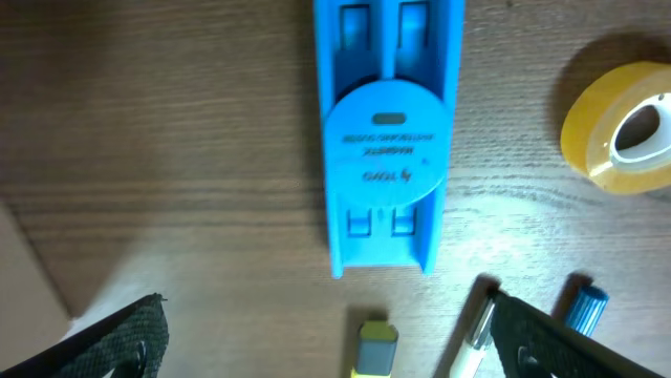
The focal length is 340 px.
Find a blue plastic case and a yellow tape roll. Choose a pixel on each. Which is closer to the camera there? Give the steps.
Blue plastic case: pixel (388, 40), depth: about 12.4 cm
Yellow tape roll: pixel (630, 171), depth: about 14.9 cm
Comparison: 12.4 < 14.9
Closer to the camera: blue plastic case
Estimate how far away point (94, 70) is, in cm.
15.2
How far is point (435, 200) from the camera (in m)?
0.149
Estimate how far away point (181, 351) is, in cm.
22.9
